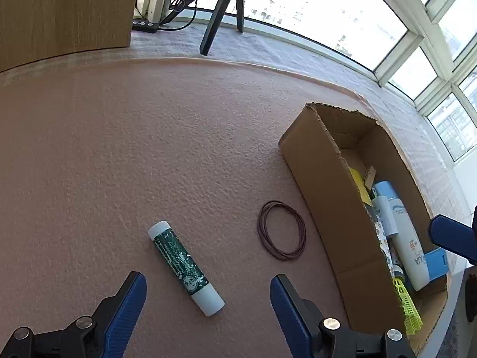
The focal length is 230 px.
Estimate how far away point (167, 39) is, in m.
0.30
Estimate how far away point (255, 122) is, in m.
0.25
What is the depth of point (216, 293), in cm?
14.9
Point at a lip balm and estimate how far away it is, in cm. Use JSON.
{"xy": [189, 274], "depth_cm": 14.5}
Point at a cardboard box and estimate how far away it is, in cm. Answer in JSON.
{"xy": [328, 139], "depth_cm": 17.1}
